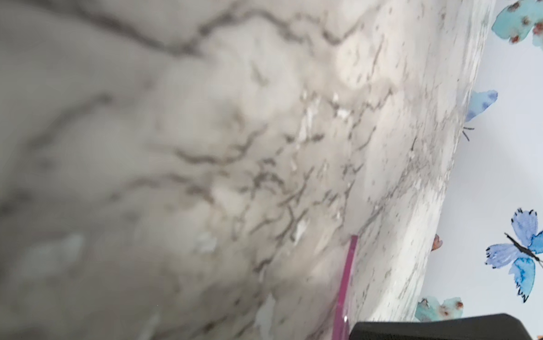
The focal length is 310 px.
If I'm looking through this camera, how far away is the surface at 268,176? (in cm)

6.0 cm

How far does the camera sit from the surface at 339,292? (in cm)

11.2 cm

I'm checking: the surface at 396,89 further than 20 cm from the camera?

no

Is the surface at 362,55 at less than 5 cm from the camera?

no

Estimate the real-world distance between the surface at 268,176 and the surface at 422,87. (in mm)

130 mm

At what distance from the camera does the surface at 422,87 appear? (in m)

0.154 m

